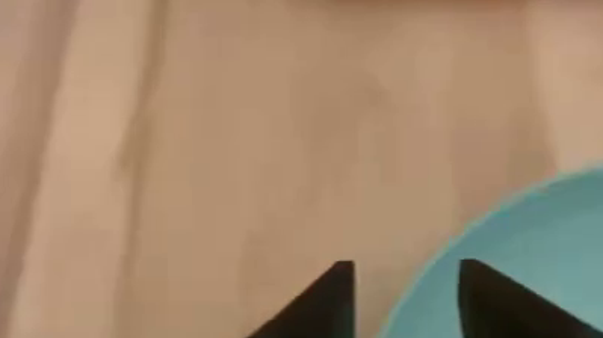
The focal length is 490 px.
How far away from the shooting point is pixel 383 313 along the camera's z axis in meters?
0.193

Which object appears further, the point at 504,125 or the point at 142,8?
the point at 142,8

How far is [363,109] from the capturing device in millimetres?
228

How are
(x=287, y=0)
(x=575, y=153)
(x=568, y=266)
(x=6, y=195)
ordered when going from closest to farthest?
(x=568, y=266), (x=575, y=153), (x=6, y=195), (x=287, y=0)

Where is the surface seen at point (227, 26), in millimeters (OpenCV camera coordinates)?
(-36, -71, 254)

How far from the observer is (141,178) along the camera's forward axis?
22.8 centimetres

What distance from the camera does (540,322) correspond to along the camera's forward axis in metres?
0.069

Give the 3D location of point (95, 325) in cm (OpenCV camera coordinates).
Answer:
(-8.3, 6.4, 20.5)

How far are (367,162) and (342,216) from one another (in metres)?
0.028

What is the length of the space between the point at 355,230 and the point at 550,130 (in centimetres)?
10.0

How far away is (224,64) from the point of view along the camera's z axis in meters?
0.246

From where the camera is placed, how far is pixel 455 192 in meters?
0.208

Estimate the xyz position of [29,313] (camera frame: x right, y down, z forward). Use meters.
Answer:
(-0.111, 0.060, 0.210)

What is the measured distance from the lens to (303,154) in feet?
0.732

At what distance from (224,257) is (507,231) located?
11.5 centimetres

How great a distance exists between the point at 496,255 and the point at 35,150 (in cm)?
20.9

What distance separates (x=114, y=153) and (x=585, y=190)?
0.203m

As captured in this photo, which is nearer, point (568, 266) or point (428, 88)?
point (568, 266)

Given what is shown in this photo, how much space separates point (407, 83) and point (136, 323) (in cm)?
15.8

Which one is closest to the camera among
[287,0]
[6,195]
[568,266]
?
[568,266]

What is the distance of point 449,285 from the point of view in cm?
17.4

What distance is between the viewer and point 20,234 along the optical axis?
0.224 meters
